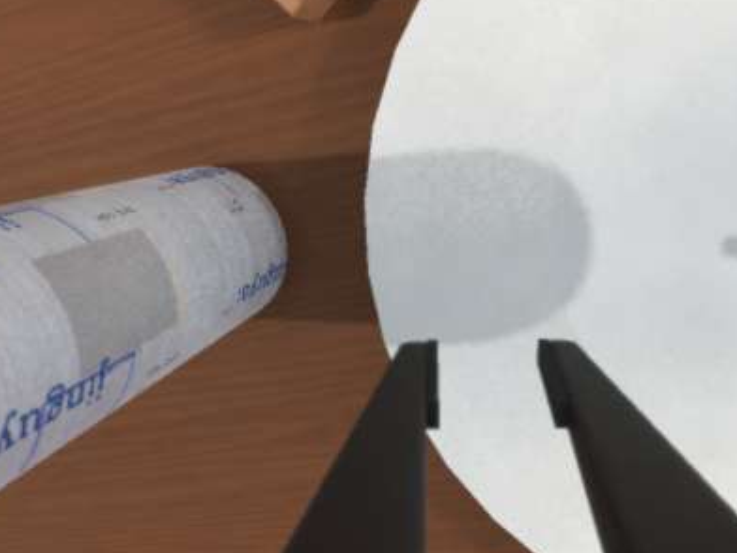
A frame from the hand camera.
depth to the plate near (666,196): 19.8 cm
the plate left-right offset from the gripper axis: 5.7 cm right
the can position wrt fingertips: 7.7 cm left; 0.3 cm up; 1.0 cm forward
